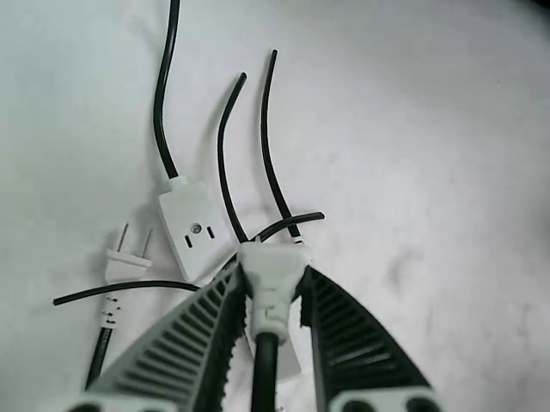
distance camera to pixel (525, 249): 23.9 cm.
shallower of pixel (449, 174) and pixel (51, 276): Pixel (51, 276).
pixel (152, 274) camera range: 20.5 cm.
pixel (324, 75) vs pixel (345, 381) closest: Pixel (345, 381).
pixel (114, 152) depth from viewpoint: 22.2 cm.
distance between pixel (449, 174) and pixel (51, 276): 23.6 cm.
